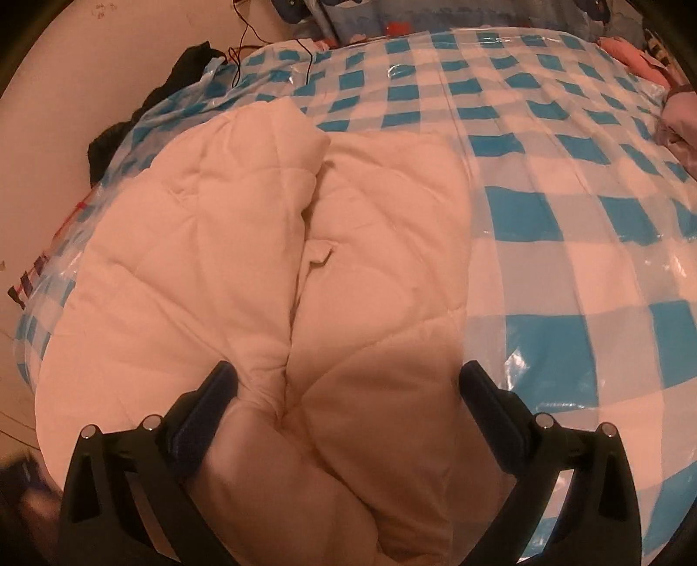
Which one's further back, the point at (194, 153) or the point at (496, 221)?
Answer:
The point at (496, 221)
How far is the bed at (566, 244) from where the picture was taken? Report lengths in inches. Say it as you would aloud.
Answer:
Six inches
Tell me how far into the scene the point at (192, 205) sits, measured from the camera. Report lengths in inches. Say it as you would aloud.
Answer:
Five inches
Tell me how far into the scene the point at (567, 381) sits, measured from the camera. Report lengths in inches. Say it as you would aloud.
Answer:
Four inches
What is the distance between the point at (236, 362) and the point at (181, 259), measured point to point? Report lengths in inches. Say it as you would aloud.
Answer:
Two inches
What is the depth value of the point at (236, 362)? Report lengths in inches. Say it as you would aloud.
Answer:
Four inches
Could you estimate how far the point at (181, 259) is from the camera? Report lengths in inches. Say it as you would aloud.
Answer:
Five inches
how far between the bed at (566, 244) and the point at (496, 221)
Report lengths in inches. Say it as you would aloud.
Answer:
Two inches
